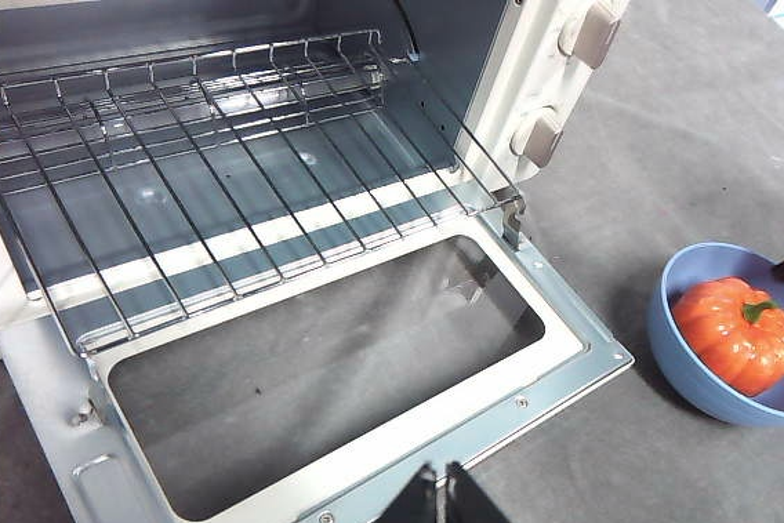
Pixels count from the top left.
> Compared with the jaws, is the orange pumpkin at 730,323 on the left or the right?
right
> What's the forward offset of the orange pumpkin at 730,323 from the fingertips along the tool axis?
approx. 260 mm
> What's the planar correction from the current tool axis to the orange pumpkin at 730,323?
right: 182 mm, down: 62 mm
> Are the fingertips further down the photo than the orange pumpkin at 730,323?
yes
